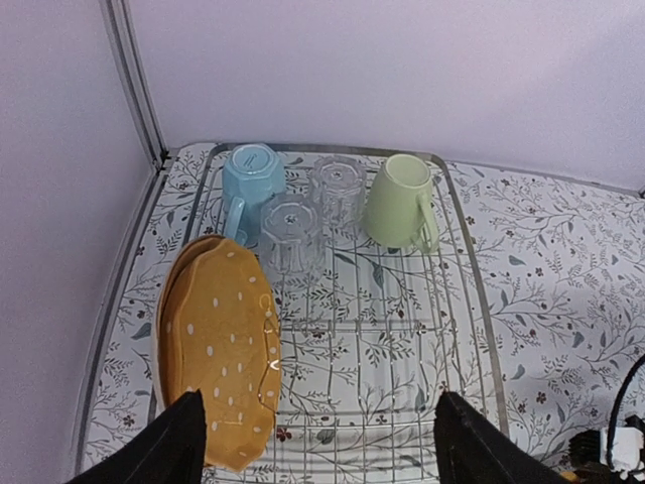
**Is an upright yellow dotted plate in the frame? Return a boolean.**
True

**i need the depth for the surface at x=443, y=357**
38.6 cm or so.

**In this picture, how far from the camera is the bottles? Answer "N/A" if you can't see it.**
N/A

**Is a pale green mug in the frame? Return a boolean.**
True

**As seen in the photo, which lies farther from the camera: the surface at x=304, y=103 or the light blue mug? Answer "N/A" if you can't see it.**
The surface at x=304, y=103 is farther.

